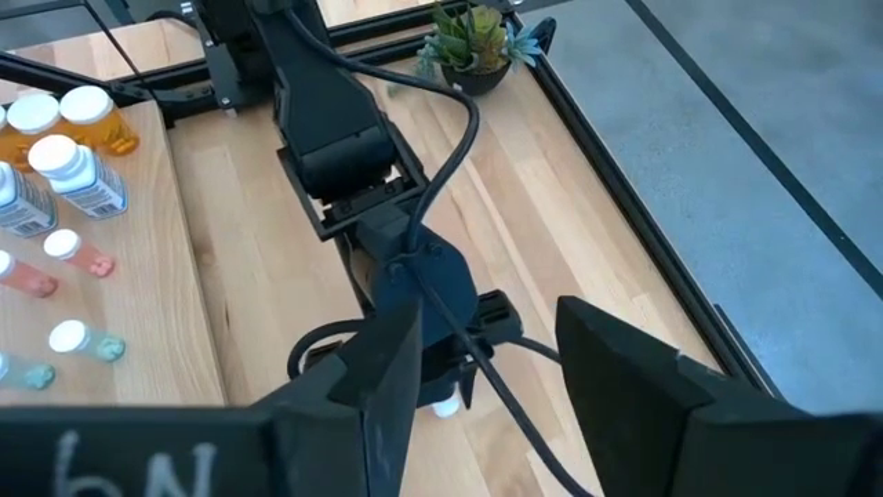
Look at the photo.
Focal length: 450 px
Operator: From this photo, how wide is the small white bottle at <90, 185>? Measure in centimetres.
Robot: 4.8 cm
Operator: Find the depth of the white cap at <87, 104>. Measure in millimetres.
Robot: 456 mm
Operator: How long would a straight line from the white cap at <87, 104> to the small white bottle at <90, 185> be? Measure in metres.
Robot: 0.100 m
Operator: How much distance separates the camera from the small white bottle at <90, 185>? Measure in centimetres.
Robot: 42.3 cm
